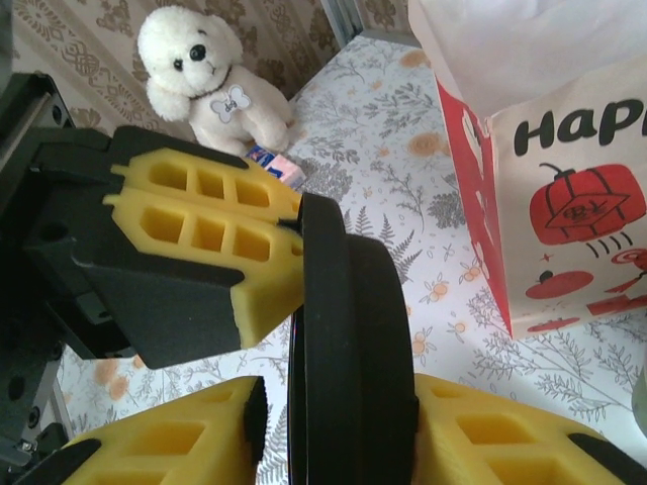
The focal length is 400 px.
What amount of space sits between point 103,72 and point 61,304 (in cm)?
54.6

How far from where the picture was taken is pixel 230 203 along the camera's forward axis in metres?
0.114

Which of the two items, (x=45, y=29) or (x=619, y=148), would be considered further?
(x=45, y=29)

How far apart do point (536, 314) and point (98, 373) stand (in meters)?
0.515

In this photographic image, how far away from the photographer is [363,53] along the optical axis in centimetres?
65.1

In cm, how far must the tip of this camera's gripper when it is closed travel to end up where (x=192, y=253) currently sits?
4.8

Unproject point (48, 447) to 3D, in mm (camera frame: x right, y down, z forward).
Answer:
(-325, 239, 455)

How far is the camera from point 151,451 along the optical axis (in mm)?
66

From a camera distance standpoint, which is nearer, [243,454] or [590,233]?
[243,454]

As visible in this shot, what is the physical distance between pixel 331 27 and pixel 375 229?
1.552 ft

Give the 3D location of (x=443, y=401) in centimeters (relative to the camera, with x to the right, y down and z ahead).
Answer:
(2.2, 3.0, 7.4)

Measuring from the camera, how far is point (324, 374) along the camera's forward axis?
62 mm

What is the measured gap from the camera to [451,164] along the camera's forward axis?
46.1 centimetres

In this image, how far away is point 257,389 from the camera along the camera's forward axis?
86 millimetres

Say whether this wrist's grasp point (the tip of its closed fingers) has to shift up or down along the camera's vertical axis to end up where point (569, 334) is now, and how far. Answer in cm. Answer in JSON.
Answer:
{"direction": "down", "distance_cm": 4.1}

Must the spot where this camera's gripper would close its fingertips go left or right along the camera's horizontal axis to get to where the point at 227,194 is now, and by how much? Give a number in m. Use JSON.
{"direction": "left", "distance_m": 0.030}

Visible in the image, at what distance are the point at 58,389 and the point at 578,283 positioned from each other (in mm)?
608

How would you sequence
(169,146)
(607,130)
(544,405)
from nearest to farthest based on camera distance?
(169,146), (607,130), (544,405)

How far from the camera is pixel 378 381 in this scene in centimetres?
7.1

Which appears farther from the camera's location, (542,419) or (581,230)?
(581,230)

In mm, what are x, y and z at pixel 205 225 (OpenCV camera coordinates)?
(-33, -4, 107)

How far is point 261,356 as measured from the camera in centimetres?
42.7

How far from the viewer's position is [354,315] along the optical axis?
6.8 cm

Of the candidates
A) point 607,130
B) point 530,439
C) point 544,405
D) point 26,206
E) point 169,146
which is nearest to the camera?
point 530,439

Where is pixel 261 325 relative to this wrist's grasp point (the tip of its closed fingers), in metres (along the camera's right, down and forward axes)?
(-0.020, -0.012, 0.019)

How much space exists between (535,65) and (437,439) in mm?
259

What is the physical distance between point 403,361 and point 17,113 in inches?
4.90
